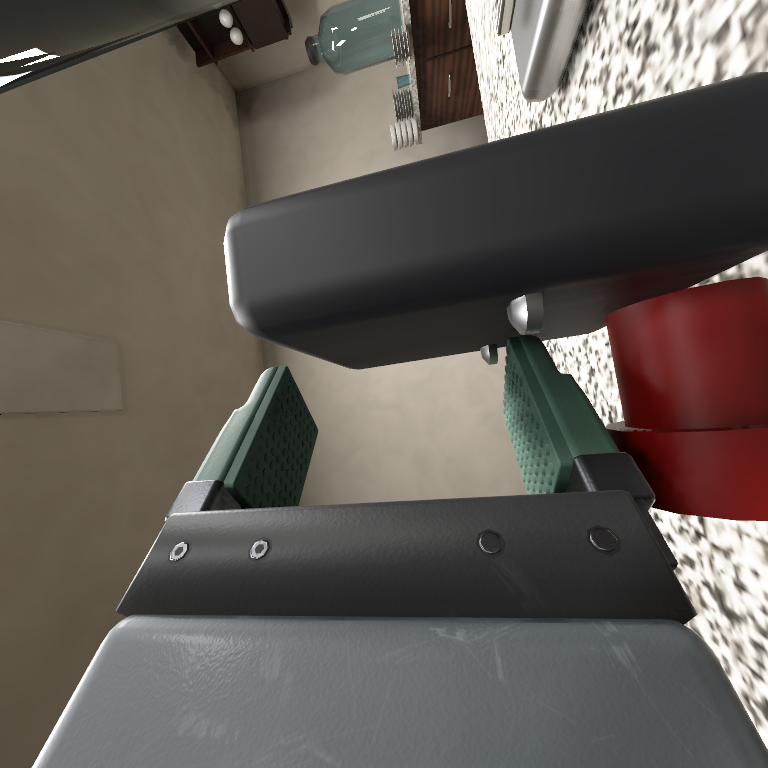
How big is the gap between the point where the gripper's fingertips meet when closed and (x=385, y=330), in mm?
54

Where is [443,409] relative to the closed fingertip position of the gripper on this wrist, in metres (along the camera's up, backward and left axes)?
(-0.263, -3.329, -0.614)

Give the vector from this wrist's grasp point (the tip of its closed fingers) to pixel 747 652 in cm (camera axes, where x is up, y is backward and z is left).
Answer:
(-11.9, -1.9, -15.8)

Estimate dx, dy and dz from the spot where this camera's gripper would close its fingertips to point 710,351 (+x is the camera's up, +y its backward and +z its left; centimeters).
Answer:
(1.0, 5.5, -6.9)

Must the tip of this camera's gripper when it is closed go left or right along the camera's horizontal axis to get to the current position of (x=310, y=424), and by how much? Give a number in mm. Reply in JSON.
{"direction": "left", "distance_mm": 37}

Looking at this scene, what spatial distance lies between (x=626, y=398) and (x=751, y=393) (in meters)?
0.02

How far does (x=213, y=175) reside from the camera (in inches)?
135.45

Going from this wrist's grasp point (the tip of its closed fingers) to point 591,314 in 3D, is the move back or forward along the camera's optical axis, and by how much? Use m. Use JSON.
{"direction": "back", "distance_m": 0.038}

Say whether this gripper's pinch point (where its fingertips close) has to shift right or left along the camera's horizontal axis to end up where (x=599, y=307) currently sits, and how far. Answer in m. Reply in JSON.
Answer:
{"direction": "right", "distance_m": 0.050}

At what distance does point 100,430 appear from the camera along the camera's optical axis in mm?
1967

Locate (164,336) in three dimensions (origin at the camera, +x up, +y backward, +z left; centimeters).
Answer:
(36.2, -252.7, 167.1)

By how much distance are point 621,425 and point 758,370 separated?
0.03 metres

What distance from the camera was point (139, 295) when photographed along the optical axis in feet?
7.75

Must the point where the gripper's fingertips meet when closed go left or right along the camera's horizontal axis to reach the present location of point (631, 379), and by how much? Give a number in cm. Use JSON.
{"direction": "right", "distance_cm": 6.1}

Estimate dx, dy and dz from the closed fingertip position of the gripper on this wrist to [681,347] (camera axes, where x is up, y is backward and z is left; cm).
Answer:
(1.1, 5.2, -6.5)

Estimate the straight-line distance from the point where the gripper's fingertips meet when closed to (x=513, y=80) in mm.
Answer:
409

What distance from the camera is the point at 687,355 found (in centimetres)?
7.9

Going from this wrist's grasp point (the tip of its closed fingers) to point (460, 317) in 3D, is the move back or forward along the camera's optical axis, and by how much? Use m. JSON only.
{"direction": "back", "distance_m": 0.054}

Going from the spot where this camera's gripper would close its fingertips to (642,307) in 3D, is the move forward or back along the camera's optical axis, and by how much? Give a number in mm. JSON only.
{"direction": "back", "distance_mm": 46}

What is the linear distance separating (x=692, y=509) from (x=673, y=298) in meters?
0.05
